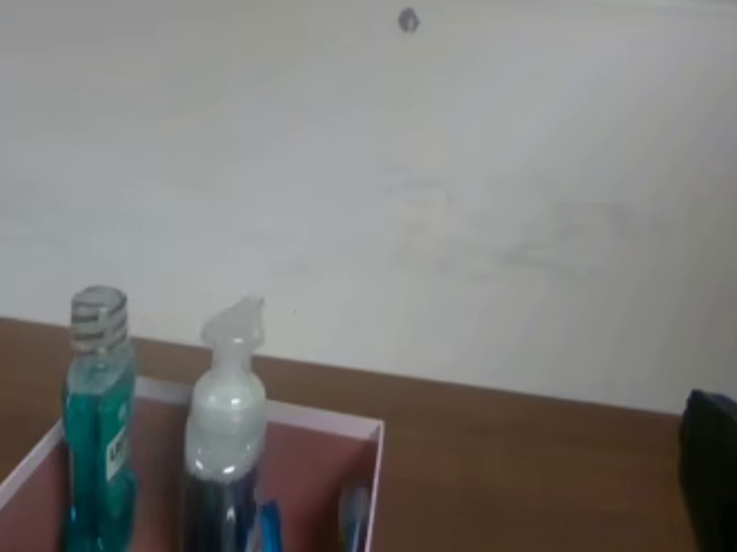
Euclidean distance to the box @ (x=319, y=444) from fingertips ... 40 centimetres
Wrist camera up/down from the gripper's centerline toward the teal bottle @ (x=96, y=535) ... down
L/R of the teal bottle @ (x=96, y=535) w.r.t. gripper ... left
